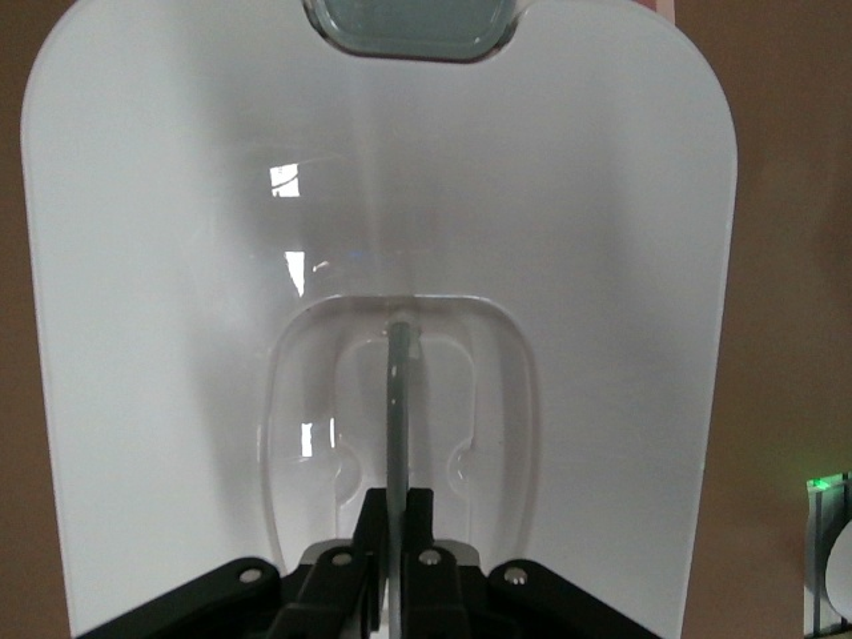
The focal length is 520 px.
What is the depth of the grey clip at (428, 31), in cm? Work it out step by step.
Actual size ≈ 7.1 cm
Edge pixels: (317, 31), (511, 31)
Size in pixels = 511 - 317 = 194 px
Depth = focal length · actual size / size in pixels = 520 · 7.1 / 194 = 19.0 cm
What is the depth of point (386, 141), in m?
0.196
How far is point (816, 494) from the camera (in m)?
0.526
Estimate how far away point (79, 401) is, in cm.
19.1
